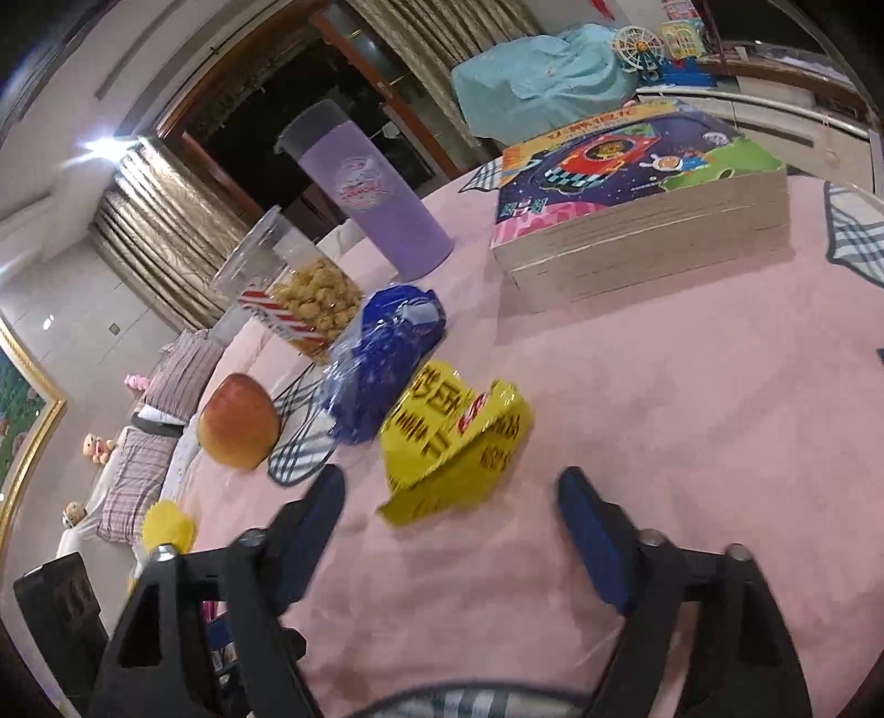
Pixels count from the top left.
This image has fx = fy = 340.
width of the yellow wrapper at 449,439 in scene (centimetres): 4.8
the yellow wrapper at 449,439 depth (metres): 0.111
